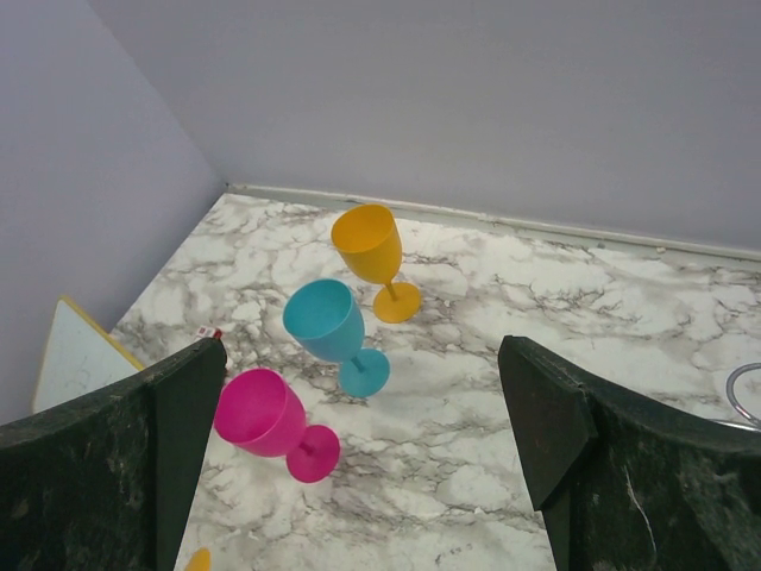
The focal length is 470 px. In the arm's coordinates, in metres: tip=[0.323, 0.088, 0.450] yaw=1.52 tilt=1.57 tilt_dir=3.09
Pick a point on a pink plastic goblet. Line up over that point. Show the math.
Pink plastic goblet: at (259, 416)
Going straight down, the gripper lands at: (494, 565)
Gap right in the picture ≈ -0.228 m
Gap up in the picture ≈ 0.145 m
Picture right, in the arm's axes = (cos(yaw), sin(yaw)) = (cos(1.52), sin(1.52)) = (0.051, 0.999)
Picture up, in the arm's axes = (-sin(yaw), cos(yaw)) = (-0.999, 0.051)
Move = gap right · picture right + gap up · picture up = -0.228 · (0.051, 0.999) + 0.145 · (-0.999, 0.051) = (-0.156, -0.220) m
New position = tip + move = (0.323, 0.088) + (-0.156, -0.220) = (0.167, -0.132) m
Length of the move = √((-0.156)² + (-0.220)²) = 0.270 m
Lined up before the move (within 0.02 m)? 0.270 ≥ 0.02, so no
